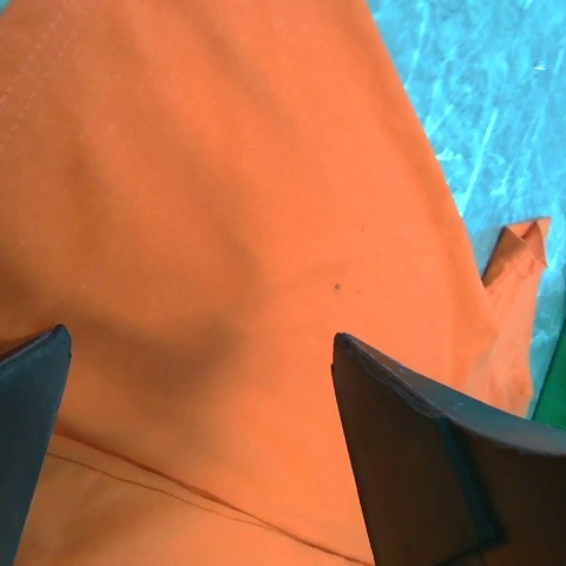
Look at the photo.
[request] Tool tip moves 30 mm along its heading. Still short of the cloth located at (201, 183) afterwards?
[reply] Yes
